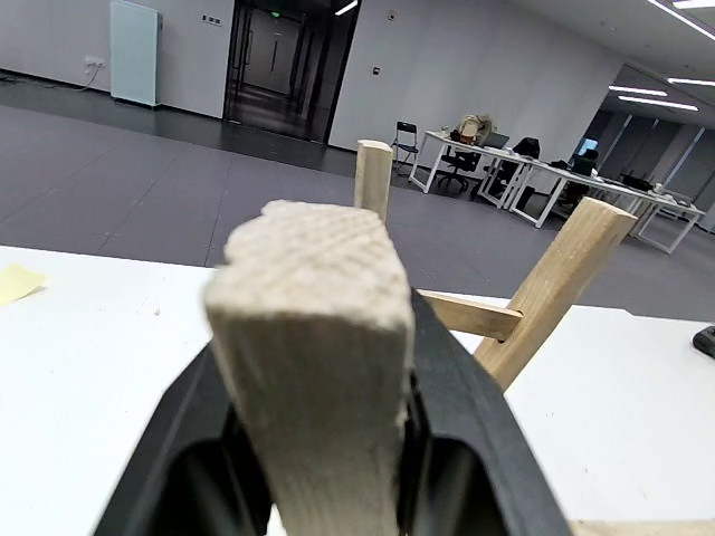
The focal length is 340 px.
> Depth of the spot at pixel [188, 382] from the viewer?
6.4 cm
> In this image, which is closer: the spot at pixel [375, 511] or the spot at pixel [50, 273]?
the spot at pixel [375, 511]
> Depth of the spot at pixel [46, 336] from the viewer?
29.3 cm
